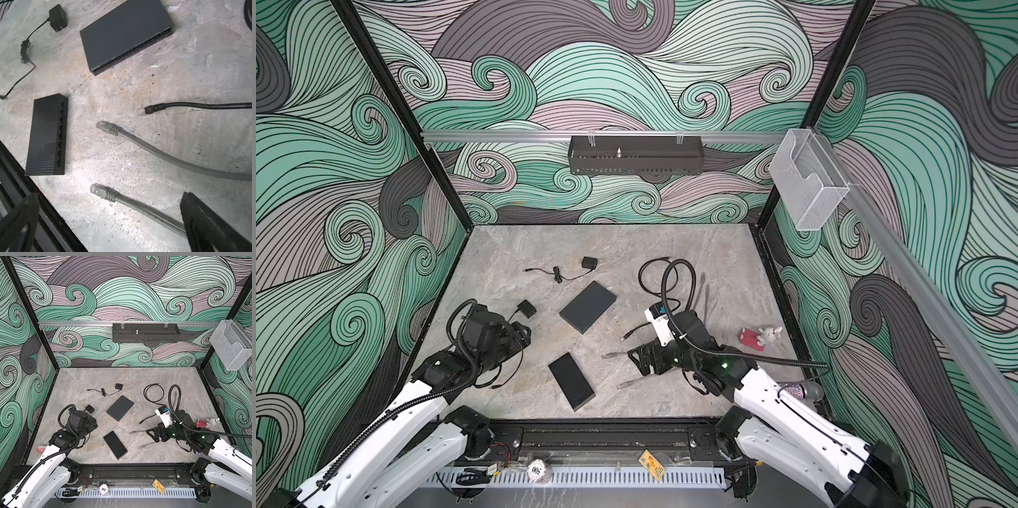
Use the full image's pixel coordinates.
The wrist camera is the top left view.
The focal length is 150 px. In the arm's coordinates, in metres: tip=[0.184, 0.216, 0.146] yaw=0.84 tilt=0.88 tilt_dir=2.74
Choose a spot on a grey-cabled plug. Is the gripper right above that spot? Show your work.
Grey-cabled plug: at (106, 128)
Where the gripper would land: (145, 185)
Offset right in the image: about -0.052 m
Offset up in the image: about 0.081 m
Image right, in the arm's axes = (cos(yaw), sin(yaw)) = (cos(0.84), sin(0.84)) = (0.667, 0.745)
Image up, in the arm's axes = (-sin(yaw), cos(yaw)) = (-0.745, 0.667)
Move = offset right * image right + offset up * image up = -0.052 * (0.667, 0.745) + 0.081 * (-0.745, 0.667) = (-0.095, 0.015) m
New position = tip + move = (0.184, 0.216) + (-0.095, 0.015) = (0.089, 0.231) m
Length of the move = sqrt((-0.095)^2 + 0.015^2) = 0.096 m
Lined up (within 0.02 m)? 0.096 >= 0.02, so no
